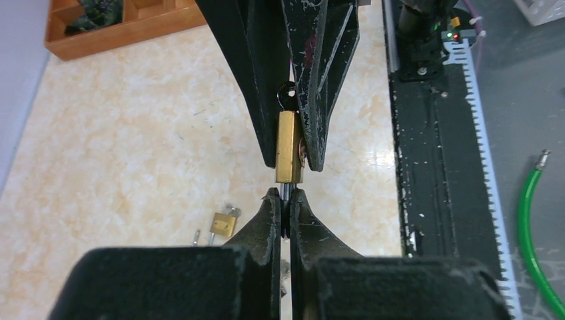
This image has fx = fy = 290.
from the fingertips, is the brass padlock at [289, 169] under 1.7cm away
no
